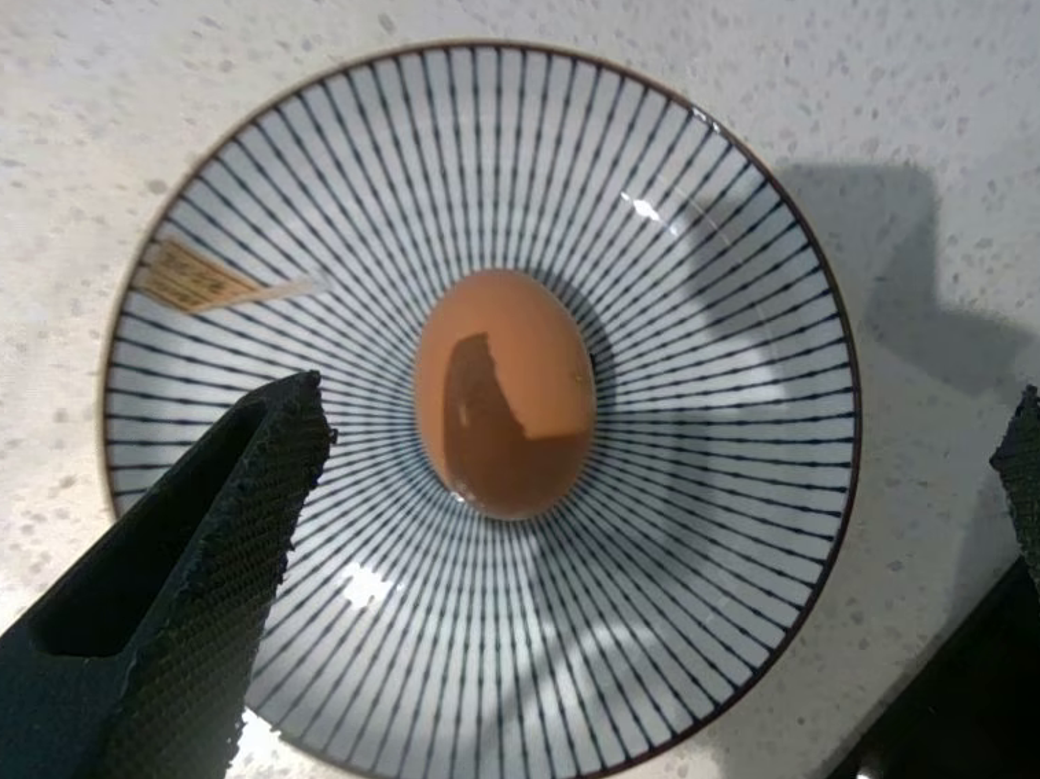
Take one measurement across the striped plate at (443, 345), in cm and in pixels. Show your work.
Physical size ≈ 18.2 cm
Edges: (268, 103), (713, 720)
Size in the image = √((713 - 268)² + (720 - 103)²) = 761 px
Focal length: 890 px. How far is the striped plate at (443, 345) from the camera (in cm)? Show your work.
Depth = focal length · physical size / size in the image = 890 · 18.2 / 761 = 21.3 cm
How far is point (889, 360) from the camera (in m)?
0.25
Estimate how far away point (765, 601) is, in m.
0.23
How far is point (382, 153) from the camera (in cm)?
21.8
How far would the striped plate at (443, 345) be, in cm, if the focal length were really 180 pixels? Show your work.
Depth = focal length · physical size / size in the image = 180 · 18.2 / 761 = 4.3 cm
